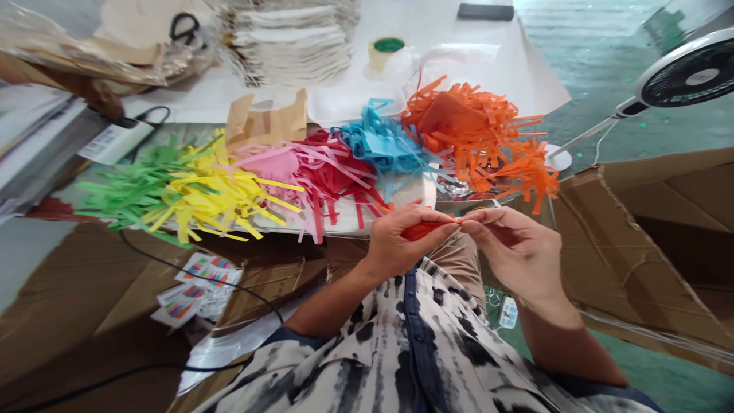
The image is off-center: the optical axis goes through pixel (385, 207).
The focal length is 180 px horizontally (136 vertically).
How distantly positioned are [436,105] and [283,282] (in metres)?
0.739

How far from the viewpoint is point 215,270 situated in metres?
0.793

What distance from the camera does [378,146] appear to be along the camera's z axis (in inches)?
12.67

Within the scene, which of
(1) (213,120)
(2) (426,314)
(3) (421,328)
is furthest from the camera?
(1) (213,120)

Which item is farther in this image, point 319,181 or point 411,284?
point 411,284

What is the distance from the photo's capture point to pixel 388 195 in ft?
1.154

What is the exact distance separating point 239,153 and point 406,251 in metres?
0.398

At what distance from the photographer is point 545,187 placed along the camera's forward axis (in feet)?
1.125

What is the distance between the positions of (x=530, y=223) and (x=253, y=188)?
44.3 cm

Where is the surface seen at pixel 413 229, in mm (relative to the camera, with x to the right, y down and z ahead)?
(31, 33, 202)

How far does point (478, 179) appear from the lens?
35.1cm

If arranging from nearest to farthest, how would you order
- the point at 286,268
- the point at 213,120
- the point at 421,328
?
the point at 421,328 → the point at 213,120 → the point at 286,268

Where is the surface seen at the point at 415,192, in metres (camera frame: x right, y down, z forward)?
(0.061, -0.040, 0.363)

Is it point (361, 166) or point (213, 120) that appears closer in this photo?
point (361, 166)

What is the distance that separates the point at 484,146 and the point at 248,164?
1.538 ft

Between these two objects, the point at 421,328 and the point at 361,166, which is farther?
the point at 361,166

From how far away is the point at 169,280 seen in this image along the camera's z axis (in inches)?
32.48

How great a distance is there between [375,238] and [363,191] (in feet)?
0.605

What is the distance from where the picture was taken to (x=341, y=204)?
0.359 metres

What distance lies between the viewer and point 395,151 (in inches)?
13.35

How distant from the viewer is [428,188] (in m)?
0.387

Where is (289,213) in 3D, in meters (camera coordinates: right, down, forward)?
(-0.188, 0.016, 0.352)

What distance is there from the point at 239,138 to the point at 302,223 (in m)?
0.273
